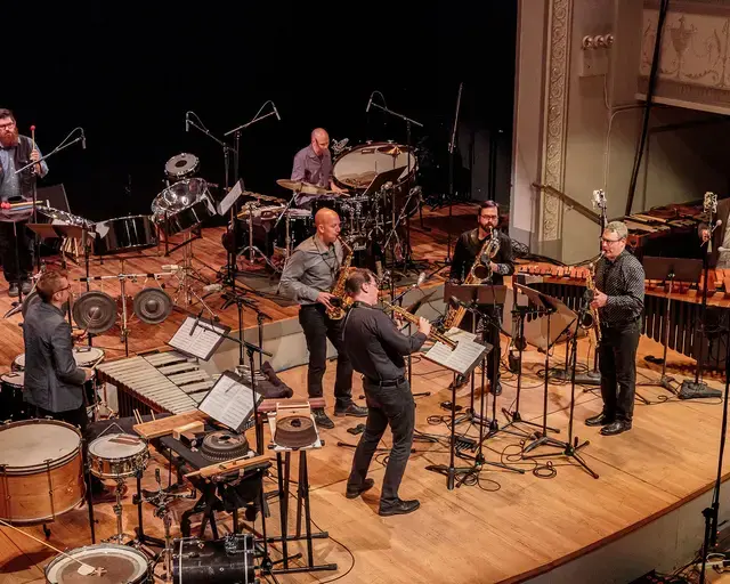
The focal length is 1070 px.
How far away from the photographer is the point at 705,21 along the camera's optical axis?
418 inches

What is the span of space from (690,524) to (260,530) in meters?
3.01

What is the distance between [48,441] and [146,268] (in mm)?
4826

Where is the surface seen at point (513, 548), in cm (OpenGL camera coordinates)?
(92, -158, -659)

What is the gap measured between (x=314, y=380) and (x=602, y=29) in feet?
17.2

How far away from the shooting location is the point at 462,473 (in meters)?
7.48

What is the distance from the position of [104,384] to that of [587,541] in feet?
12.7

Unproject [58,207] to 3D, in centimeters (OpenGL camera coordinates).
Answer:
(-295, 82, -1027)

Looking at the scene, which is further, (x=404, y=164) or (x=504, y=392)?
(x=404, y=164)

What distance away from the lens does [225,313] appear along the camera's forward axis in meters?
9.93

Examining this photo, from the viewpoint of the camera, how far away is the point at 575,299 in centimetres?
954

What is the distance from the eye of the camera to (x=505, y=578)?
623 cm

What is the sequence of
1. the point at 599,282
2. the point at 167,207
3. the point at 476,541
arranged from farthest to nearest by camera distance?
the point at 167,207, the point at 599,282, the point at 476,541

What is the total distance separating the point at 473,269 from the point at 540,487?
1754 millimetres

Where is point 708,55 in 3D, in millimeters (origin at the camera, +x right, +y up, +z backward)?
(3428, 2360, -10648)

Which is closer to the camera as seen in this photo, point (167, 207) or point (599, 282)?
point (599, 282)

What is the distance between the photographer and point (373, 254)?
10.7 metres

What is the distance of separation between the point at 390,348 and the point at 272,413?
2.74ft

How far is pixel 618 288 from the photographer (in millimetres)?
7832

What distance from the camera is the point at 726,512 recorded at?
7.84 m

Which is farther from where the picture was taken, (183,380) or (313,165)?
(313,165)

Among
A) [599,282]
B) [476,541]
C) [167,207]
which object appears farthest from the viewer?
[167,207]

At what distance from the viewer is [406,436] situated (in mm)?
6777
